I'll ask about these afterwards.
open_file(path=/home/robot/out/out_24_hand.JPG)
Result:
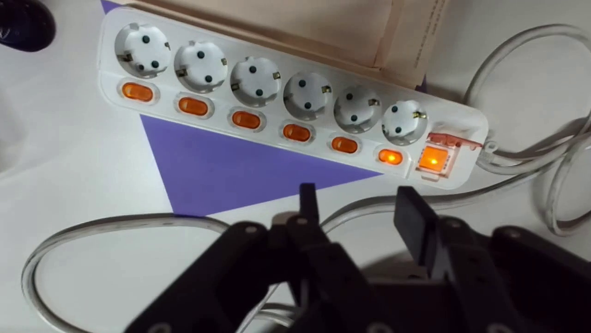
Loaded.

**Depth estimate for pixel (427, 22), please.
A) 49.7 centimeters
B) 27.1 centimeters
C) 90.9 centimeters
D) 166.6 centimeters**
B

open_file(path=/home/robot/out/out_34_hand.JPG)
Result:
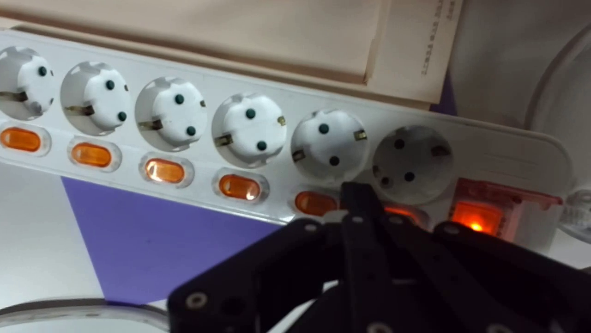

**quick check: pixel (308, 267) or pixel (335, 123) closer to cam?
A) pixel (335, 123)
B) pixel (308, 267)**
B

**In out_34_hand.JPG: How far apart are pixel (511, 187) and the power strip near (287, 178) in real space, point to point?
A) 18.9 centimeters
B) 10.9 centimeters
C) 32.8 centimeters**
B

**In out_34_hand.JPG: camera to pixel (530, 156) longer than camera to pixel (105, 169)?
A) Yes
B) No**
B

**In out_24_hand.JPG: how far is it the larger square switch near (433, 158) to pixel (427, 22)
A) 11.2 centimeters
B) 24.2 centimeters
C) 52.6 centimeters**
A

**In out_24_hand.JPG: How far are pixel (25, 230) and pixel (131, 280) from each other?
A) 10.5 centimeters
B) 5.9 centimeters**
A

